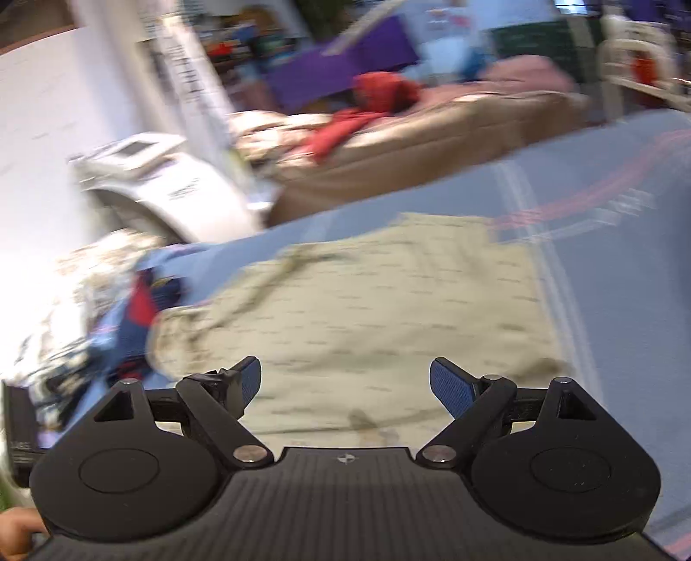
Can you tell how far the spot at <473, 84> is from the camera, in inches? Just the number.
42.2
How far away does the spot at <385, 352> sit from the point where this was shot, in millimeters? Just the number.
273
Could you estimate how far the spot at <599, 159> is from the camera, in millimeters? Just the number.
296
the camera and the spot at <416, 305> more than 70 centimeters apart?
no
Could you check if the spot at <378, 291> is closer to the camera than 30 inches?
yes
